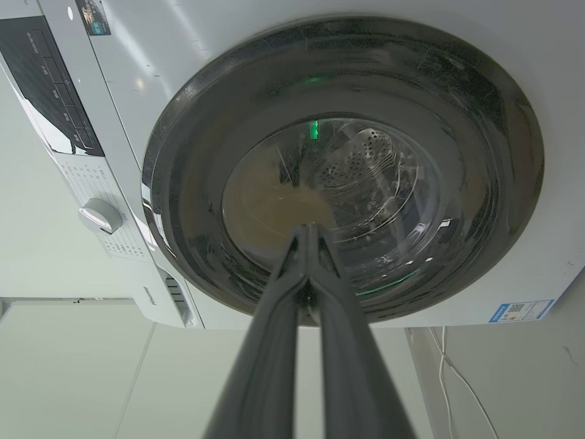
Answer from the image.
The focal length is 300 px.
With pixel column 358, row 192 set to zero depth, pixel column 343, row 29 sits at -18cm.
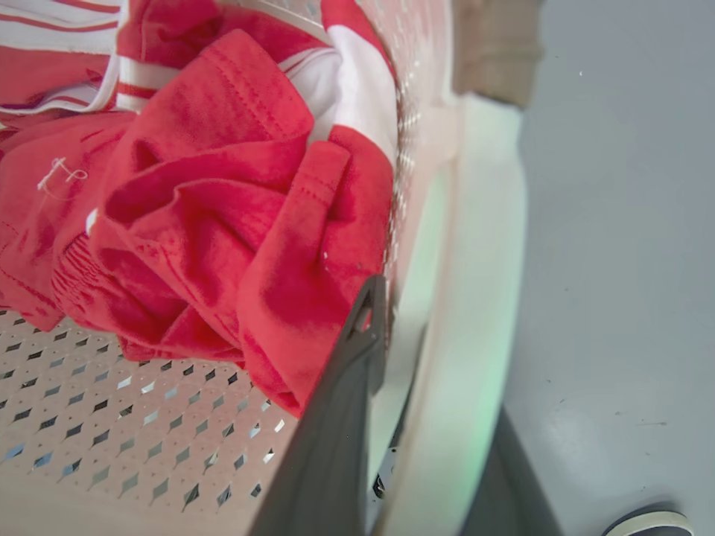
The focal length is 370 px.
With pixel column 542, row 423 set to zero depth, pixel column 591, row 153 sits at -6cm.
